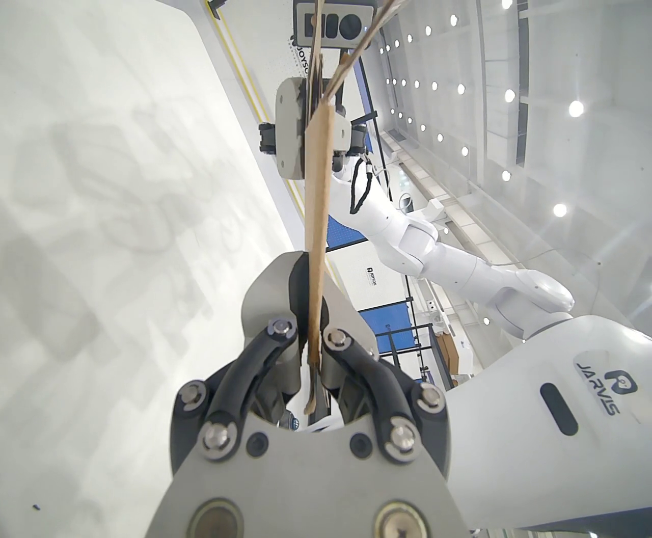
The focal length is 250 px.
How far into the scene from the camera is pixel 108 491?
14.8 centimetres

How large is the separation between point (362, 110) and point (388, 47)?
16.137ft

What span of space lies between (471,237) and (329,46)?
6205 mm

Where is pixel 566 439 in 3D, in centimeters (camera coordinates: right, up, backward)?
(31.9, -20.8, -27.1)

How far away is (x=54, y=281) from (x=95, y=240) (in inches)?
1.84

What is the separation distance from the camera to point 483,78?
393.2 cm

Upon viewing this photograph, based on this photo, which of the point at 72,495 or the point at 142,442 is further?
the point at 142,442

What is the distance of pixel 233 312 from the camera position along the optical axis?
35.3 centimetres

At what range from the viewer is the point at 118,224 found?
0.210m

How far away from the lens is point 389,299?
4.002m

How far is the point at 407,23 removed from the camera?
4.888 metres

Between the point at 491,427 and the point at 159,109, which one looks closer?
the point at 159,109

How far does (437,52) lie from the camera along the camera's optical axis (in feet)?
15.136

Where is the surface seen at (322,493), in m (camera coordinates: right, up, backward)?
(0.002, -0.046, -0.049)

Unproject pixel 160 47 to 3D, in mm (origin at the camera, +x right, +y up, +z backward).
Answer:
(-212, 317, -316)

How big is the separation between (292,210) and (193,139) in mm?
2672

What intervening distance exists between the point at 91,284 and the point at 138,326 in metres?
0.050

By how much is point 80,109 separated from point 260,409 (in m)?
0.287

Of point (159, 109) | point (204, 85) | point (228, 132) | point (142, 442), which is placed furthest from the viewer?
point (228, 132)

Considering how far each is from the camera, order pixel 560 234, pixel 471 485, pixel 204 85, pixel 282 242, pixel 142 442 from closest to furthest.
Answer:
1. pixel 142 442
2. pixel 471 485
3. pixel 204 85
4. pixel 282 242
5. pixel 560 234

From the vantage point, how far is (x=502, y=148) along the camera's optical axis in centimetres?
417.3

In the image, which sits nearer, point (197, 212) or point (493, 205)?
point (197, 212)

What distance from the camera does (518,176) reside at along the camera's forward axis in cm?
408.4
